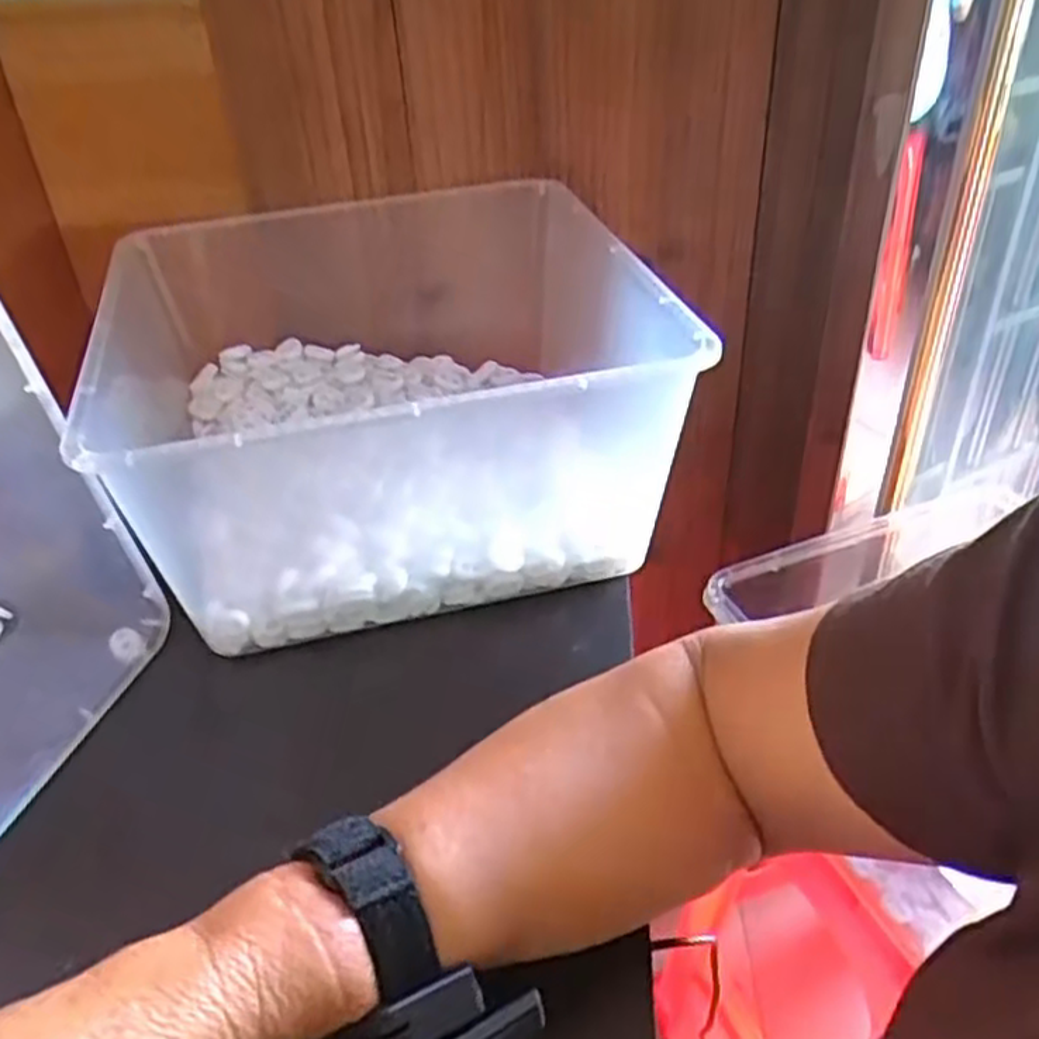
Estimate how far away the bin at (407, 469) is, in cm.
57.8
